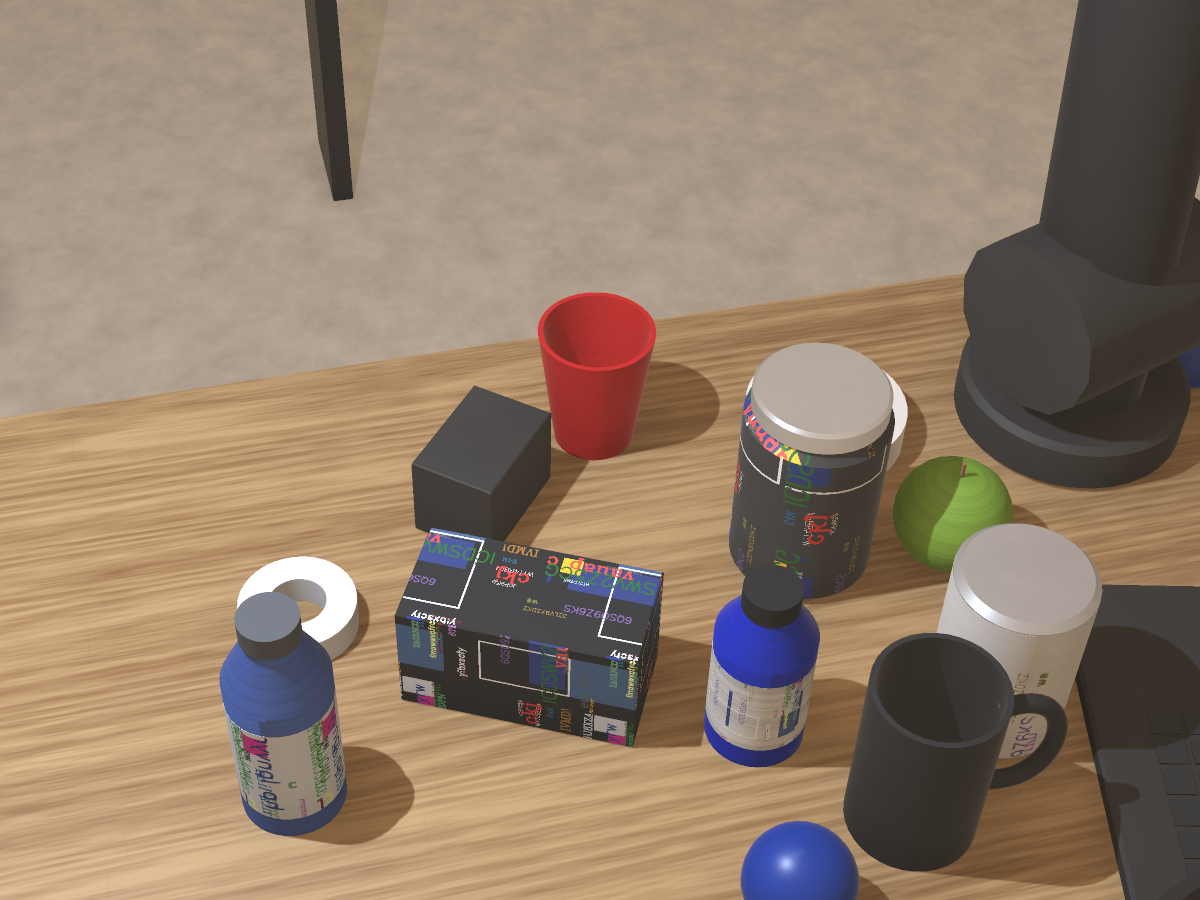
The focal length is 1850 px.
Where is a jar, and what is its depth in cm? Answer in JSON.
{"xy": [812, 465], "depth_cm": 96.8}
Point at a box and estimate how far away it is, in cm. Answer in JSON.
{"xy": [482, 466], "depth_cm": 104.1}
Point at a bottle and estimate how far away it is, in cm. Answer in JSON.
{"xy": [761, 670], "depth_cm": 91.2}
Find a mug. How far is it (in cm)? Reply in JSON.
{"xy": [927, 781], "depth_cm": 87.1}
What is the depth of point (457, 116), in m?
3.00
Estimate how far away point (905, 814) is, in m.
0.89
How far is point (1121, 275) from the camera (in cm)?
103.7
